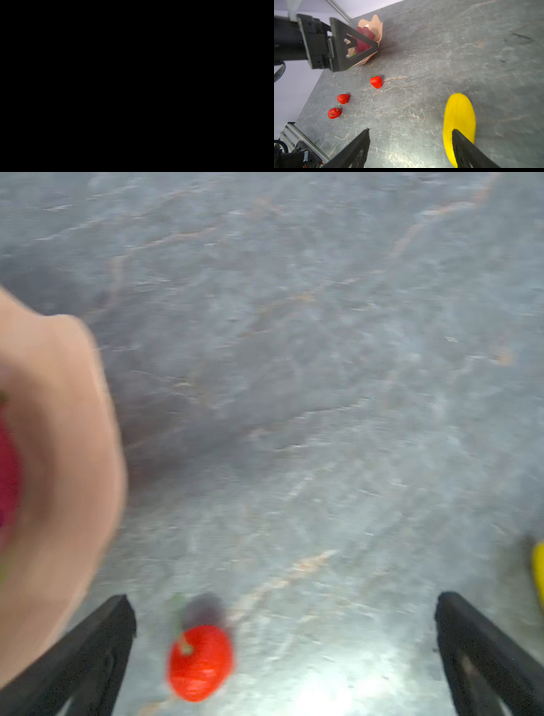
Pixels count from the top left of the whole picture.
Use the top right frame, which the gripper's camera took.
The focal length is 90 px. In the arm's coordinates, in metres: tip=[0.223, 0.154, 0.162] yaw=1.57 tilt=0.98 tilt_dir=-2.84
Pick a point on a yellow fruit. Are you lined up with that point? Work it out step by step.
Yellow fruit: pixel (459, 113)
Going straight down, the gripper lands at: (435, 130)
Error right in the picture ≈ 0.055 m
Error up in the picture ≈ 0.027 m
Picture right, in the arm's axes = (cos(yaw), sin(yaw)) = (cos(1.57), sin(1.57)) = (0.001, 1.000)
Picture up, in the arm's axes = (-sin(yaw), cos(yaw)) = (-1.000, 0.001)
Move = error right × picture right + error up × picture up = 0.055 × (0.001, 1.000) + 0.027 × (-1.000, 0.001) = (-0.027, 0.055) m
Target = tip + move = (0.223, 0.154) + (-0.027, 0.055) = (0.196, 0.209) m
Length of the move = √((-0.027)² + 0.055²) = 0.061 m
Lined up (within 0.02 m)? 0.061 ≥ 0.02, so no
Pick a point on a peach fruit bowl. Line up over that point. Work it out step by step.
Peach fruit bowl: pixel (376, 25)
Going straight down, the gripper lands at: (435, 130)
Error right in the picture ≈ -0.191 m
Error up in the picture ≈ 0.385 m
Picture right, in the arm's axes = (cos(yaw), sin(yaw)) = (cos(1.57), sin(1.57)) = (0.001, 1.000)
Picture up, in the arm's axes = (-sin(yaw), cos(yaw)) = (-1.000, 0.001)
Move = error right × picture right + error up × picture up = -0.191 × (0.001, 1.000) + 0.385 × (-1.000, 0.001) = (-0.385, -0.191) m
Target = tip + move = (0.223, 0.154) + (-0.385, -0.191) = (-0.162, -0.037) m
Length of the move = √((-0.385)² + (-0.191)²) = 0.430 m
Already lined up (within 0.02 m)? 0.430 ≥ 0.02, so no
